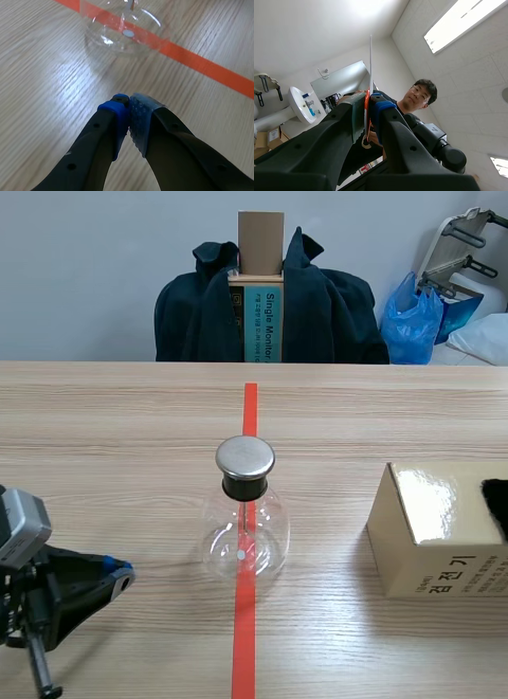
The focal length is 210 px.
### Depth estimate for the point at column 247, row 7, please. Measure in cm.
~26.4 cm.

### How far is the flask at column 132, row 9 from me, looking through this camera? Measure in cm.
~24.0 cm.

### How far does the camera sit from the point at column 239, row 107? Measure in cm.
~18.8 cm.

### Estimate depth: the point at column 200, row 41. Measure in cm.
~22.6 cm.

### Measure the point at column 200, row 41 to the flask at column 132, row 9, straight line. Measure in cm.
~8.3 cm.

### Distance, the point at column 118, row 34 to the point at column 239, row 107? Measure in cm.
~13.3 cm.

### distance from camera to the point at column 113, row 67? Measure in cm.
~19.6 cm.

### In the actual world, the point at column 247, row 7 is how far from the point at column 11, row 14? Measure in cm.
~27.7 cm.

